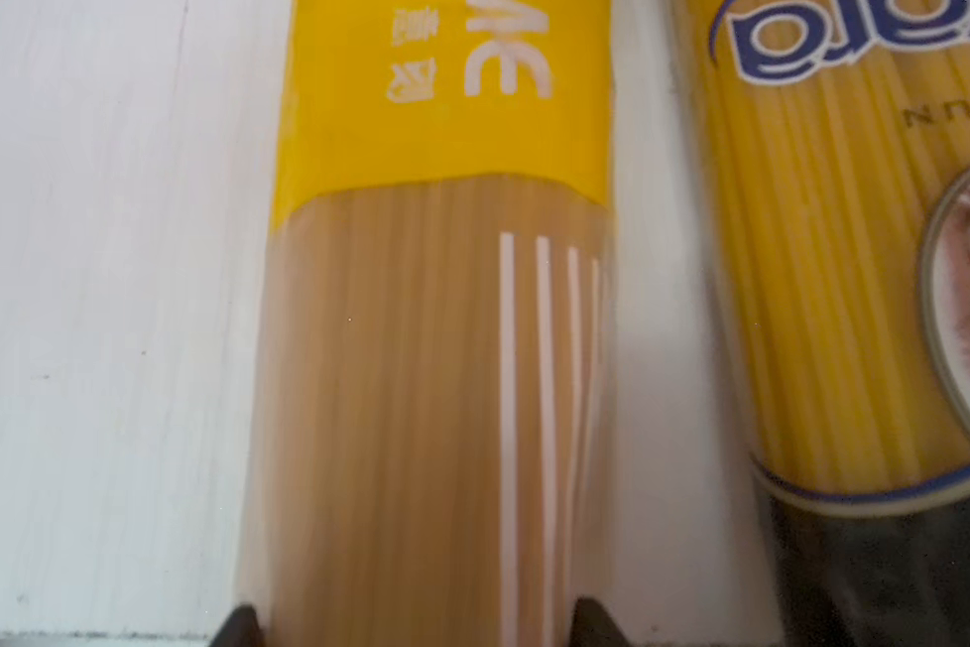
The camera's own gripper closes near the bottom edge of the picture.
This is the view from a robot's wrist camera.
> how far in front of the tool tip is the dark blue bag located at (934,76), along the approach
Still 0.053 m.
> how far left or right do the fingers have to go to be in line with the dark blue bag located at (934,76)
About 0.088 m right, I think.
> I'm the arm. In my wrist camera, how far is the dark blue bag located at (934,76) above or below where I'm pointing?
0.063 m up in the tool frame.
